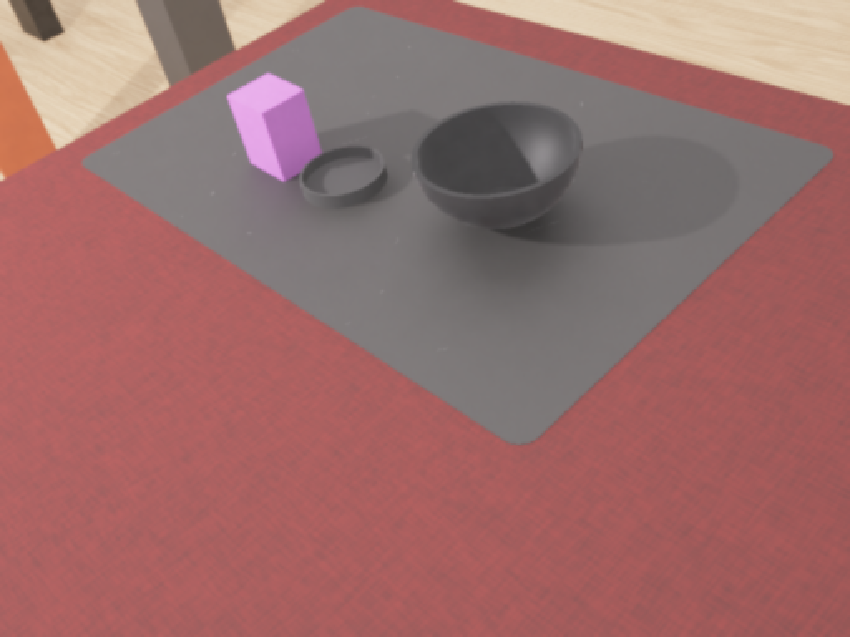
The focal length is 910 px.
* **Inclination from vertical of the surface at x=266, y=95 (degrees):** 90
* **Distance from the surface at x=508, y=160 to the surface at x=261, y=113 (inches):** 9
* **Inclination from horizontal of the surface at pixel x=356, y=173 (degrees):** 0
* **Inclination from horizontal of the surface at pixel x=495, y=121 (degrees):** 76
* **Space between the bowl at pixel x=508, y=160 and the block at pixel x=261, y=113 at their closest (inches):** 5
